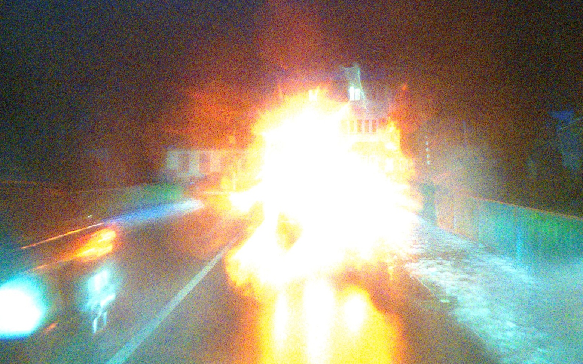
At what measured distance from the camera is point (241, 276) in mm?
8858

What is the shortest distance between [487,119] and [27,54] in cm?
2325

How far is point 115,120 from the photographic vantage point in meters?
78.1

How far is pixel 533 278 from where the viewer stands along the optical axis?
819 centimetres

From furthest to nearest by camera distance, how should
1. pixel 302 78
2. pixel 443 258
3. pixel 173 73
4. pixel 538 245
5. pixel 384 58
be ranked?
pixel 173 73 → pixel 302 78 → pixel 384 58 → pixel 443 258 → pixel 538 245

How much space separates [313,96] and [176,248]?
5008 centimetres

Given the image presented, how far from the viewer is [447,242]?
12279mm

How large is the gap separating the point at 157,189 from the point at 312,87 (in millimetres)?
38909

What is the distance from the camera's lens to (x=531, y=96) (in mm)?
21728

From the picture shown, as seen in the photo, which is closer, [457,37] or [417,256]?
[417,256]

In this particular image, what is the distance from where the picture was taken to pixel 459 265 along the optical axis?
942 cm

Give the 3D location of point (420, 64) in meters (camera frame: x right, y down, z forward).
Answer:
(4.73, -4.10, 21.90)

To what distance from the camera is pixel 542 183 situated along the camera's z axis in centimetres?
2159

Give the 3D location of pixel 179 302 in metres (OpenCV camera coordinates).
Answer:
(-1.33, 1.36, 7.28)

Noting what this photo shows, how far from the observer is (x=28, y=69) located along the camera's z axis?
31.7 m

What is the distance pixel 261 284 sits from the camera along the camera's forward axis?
27.2 feet

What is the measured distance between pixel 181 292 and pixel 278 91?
2185 inches

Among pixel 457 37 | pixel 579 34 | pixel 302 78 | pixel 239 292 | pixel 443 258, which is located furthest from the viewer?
pixel 302 78

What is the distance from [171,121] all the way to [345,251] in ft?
235

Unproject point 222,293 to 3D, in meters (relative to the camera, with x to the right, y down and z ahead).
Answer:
(-0.88, 1.35, 7.76)

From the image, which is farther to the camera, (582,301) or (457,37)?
(457,37)

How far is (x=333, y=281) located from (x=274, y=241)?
123 centimetres

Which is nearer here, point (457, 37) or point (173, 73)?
point (457, 37)
